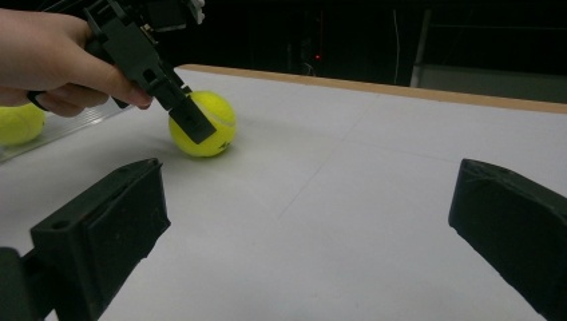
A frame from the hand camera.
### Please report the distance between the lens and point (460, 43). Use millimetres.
about 1449 mm

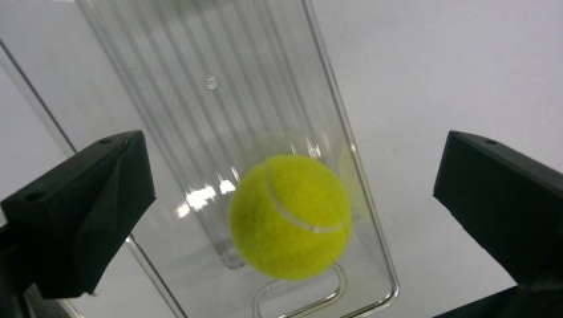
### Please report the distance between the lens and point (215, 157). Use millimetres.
about 182 mm

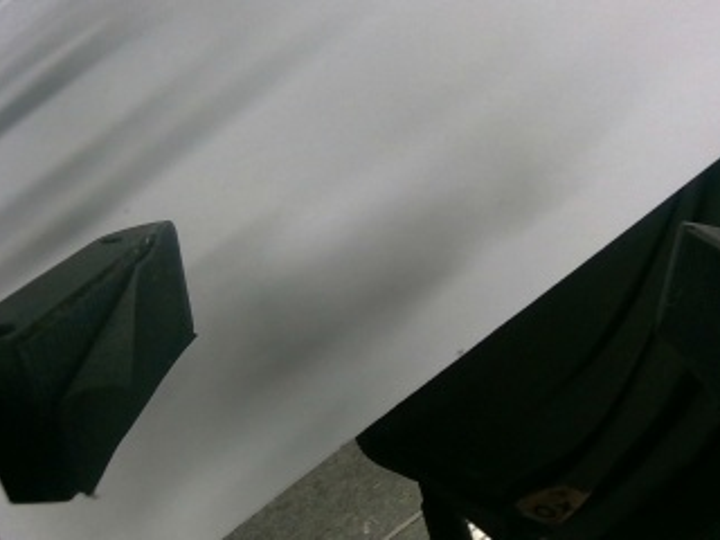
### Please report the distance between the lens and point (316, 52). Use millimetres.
about 107 mm

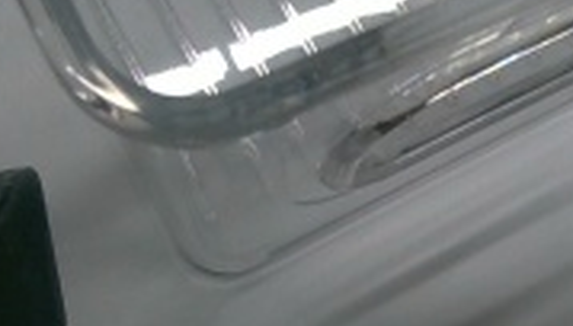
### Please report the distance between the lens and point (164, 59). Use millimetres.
about 133 mm

